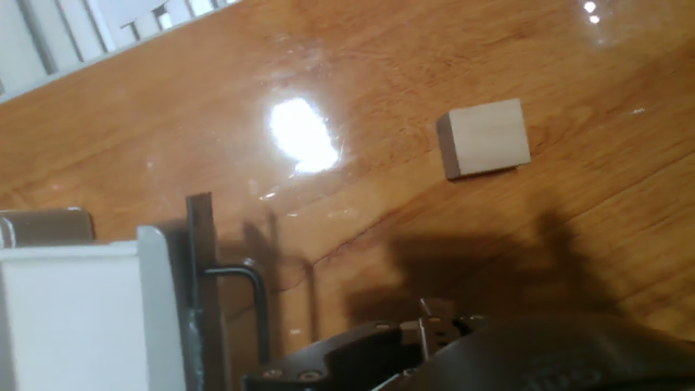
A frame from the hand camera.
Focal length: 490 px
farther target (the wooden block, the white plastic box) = the wooden block
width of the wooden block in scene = 6 centimeters
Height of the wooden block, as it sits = 5 centimeters
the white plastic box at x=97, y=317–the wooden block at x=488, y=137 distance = 27 centimeters
